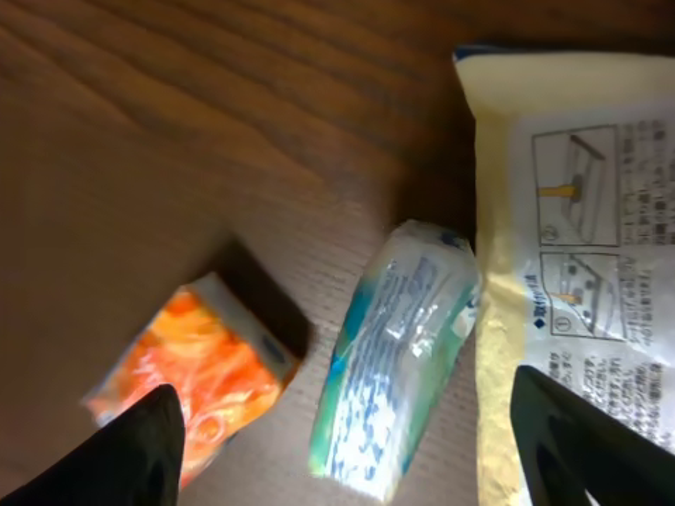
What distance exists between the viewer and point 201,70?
17.4 cm

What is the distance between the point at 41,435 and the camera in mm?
223

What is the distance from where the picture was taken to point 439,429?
0.555ft

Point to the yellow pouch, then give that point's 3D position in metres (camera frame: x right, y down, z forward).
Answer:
(633, 253), at (0.072, 0.000, 0.111)

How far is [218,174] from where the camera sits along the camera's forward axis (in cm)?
17.8

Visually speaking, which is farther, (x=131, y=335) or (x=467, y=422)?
(x=131, y=335)

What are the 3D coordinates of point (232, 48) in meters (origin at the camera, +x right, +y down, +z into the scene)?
(-0.039, -0.077, 0.169)

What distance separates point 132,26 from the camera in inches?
7.04

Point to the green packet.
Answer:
(397, 357)

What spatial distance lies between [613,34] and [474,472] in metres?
0.154

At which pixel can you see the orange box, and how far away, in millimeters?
(193, 368), 157 millimeters

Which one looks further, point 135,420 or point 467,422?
point 467,422

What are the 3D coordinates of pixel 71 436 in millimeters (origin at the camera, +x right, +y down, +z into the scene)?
(-128, 88, 217)

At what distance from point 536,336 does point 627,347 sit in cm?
2.3

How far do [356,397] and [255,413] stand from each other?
55 millimetres

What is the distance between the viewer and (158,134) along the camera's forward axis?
0.183 metres

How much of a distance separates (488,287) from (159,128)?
139 millimetres

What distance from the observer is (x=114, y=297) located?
199 mm

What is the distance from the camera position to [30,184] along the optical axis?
7.99 inches

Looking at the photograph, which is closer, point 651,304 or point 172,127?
point 651,304
